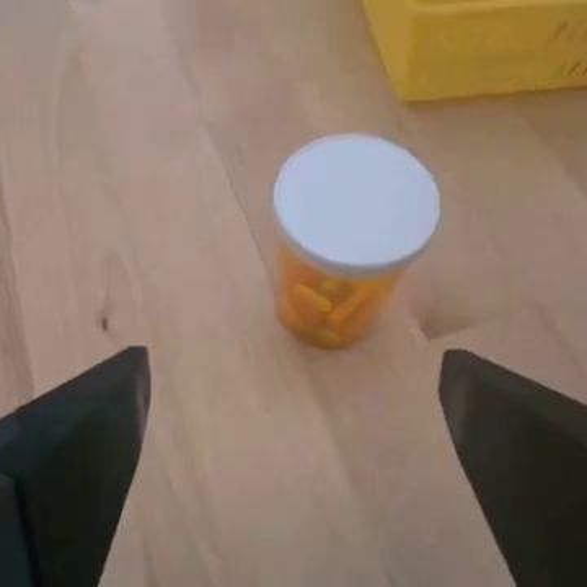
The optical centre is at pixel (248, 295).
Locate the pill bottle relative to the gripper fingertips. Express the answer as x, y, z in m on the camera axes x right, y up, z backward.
(0.020, 0.048, -0.039)
